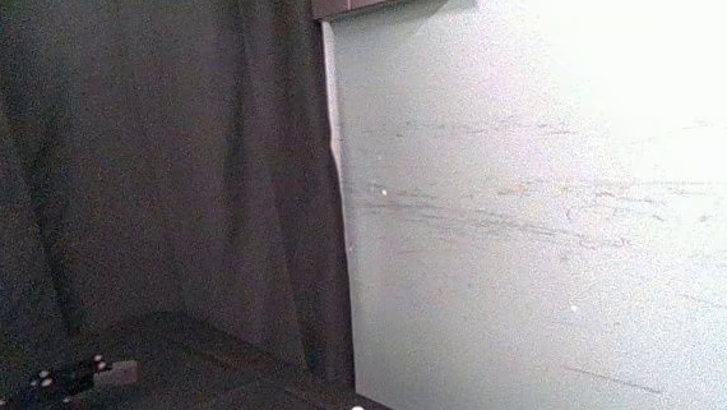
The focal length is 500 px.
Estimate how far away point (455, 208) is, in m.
0.78
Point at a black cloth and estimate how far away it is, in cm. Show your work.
Location: (160, 56)
Endpoints: (24, 173), (328, 138)
Span in the image = sqrt((328 - 24)^2 + (173 - 138)^2) = 306 px
Physical span: about 48.4 cm
Distance = focal length * physical span / span in the image = 500 * 48.4 / 306 = 79.1 cm
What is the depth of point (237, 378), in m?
0.63
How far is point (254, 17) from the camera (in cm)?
83.4
